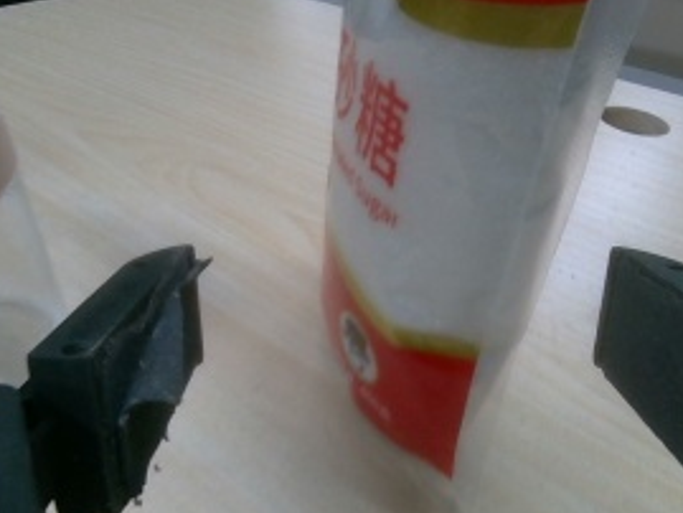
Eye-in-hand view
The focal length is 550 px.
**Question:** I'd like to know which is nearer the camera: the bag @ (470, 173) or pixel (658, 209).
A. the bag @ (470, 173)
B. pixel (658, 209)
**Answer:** A

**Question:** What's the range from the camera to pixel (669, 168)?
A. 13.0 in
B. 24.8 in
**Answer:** A

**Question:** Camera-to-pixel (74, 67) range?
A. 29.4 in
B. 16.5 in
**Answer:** B

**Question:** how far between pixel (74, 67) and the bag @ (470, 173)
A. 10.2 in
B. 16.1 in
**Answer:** B

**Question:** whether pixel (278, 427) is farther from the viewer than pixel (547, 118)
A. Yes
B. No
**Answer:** A

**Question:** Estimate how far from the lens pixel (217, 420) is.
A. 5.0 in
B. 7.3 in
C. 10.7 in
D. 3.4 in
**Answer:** B

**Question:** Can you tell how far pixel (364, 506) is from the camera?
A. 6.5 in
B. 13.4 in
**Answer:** A

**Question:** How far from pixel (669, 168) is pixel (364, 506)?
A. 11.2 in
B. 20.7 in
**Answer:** A

